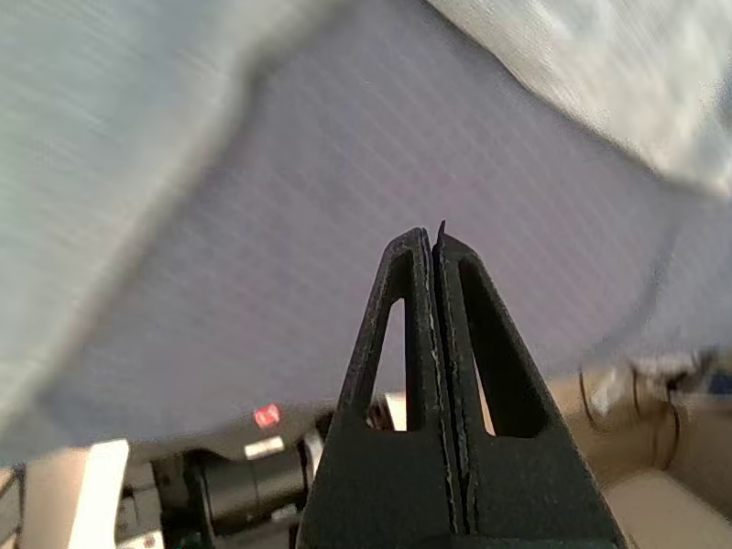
Please report the distance between the lens and point <518, 216>.
Around 24.7 centimeters
Please report the distance between the lens and point <107, 33>.
Around 15.6 centimeters
Please report the distance between the lens and point <166, 519>.
Around 68.7 centimeters
Please report the distance between the lens and point <466, 214>.
Around 23.4 centimeters
